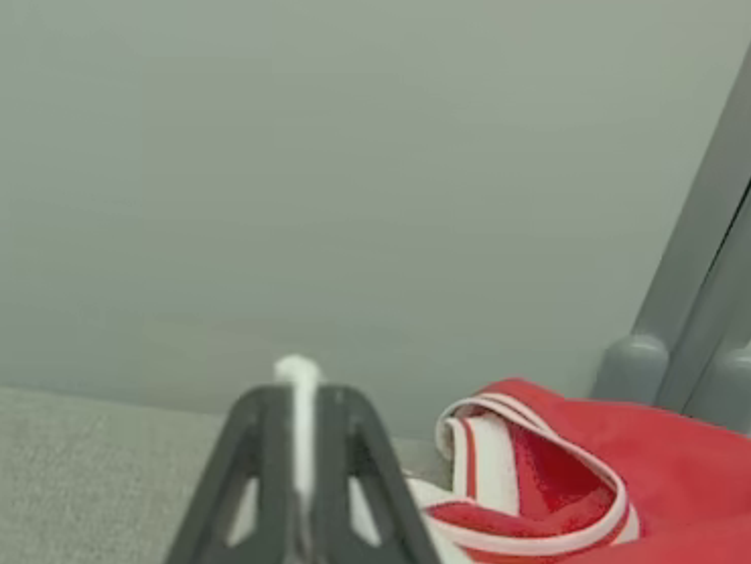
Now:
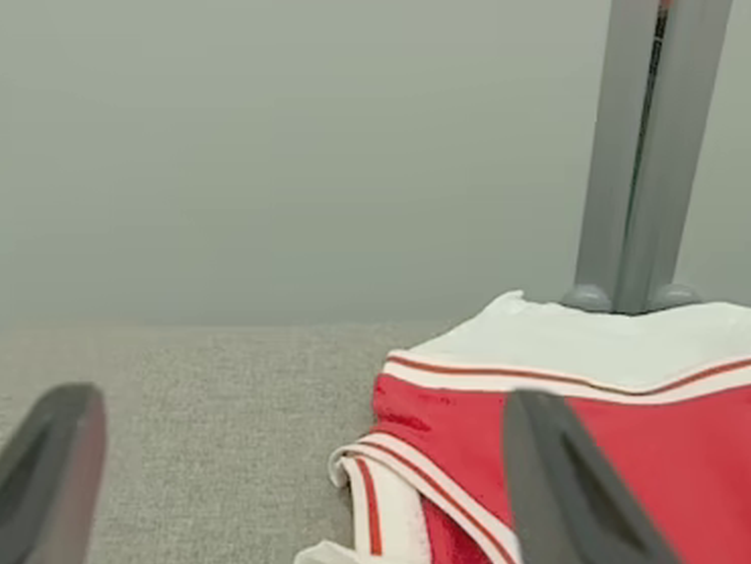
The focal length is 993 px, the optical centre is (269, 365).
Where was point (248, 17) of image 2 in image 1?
out of view
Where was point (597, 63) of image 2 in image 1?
[725, 80]
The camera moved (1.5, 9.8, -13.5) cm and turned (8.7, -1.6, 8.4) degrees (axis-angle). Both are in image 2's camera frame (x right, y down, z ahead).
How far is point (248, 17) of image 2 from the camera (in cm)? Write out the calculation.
Same point in image 1: out of view, so can't triangulate
Depth: about 65.6 cm
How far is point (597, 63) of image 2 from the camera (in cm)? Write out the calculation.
Same point in image 1: (725, 80)
Lens distortion: small
Corrected for the turn = (725, 80) rotated by (-8.7, 1.6, -8.4) degrees = (707, 171)
Parallax in x = 707 - 597 = 110 px
Pixels from centre = 707 - 269 = 438 px
Depth = (focal length * move right - pixels from centre * move ahead) / parallax = (993 * 1.5 - 438 * (-13.5)) / 110 = (1489.5 - (-5913)) / 110 = 7402.5 / 110 = 67.3 cm
